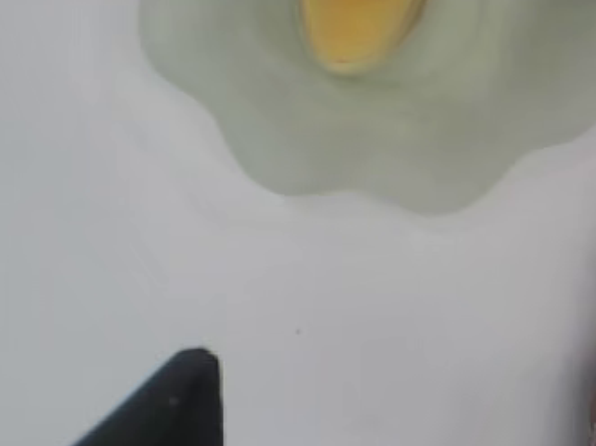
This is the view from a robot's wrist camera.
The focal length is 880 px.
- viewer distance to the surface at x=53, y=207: 42.5 centimetres
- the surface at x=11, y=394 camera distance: 42.2 centimetres
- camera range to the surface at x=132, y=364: 41.8 centimetres
